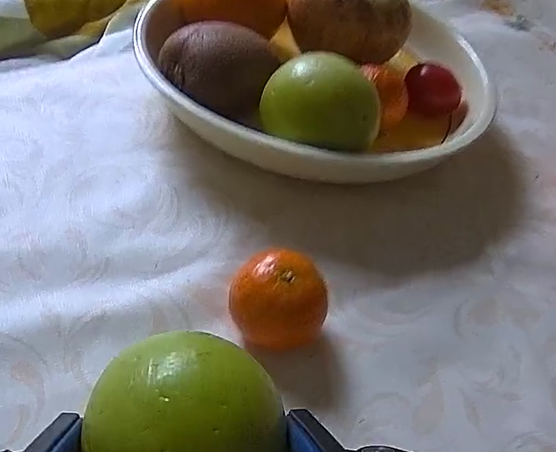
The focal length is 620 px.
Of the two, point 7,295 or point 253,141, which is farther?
point 253,141

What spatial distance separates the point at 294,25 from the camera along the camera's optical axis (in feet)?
1.08

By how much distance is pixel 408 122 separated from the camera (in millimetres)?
332

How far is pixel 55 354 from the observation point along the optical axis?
215mm

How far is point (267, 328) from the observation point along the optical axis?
8.55 inches

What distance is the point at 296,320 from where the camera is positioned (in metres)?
0.22

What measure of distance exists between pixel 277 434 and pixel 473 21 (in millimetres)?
423

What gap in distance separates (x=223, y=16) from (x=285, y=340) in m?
0.19

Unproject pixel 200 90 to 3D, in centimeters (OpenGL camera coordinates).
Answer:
(-3.5, 6.3, -28.2)

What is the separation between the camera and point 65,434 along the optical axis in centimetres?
12.1

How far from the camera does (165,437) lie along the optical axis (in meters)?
0.12

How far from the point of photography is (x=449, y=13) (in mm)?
471

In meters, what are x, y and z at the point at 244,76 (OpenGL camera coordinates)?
(-0.015, 0.071, -0.287)

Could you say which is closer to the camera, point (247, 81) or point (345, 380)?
point (345, 380)

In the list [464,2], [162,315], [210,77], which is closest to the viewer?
[162,315]

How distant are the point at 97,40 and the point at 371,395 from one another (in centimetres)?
56.6

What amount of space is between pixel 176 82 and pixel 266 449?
20.1cm

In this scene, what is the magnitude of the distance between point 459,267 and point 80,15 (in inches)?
22.31

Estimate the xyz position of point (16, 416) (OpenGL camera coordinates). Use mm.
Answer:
(-91, -66, -196)

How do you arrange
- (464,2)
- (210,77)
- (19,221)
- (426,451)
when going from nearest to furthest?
(426,451)
(19,221)
(210,77)
(464,2)

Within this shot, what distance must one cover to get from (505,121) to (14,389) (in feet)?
1.02

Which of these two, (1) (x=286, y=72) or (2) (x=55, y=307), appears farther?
(1) (x=286, y=72)

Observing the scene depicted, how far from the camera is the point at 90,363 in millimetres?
216
